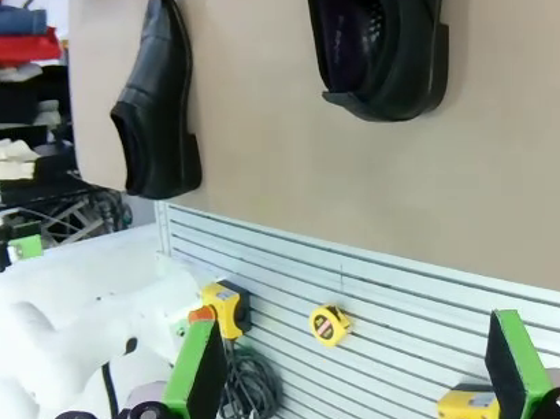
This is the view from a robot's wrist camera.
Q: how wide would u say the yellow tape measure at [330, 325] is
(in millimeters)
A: That'd be about 59 millimeters.
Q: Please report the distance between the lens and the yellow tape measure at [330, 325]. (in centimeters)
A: Roughly 69.8 centimeters.
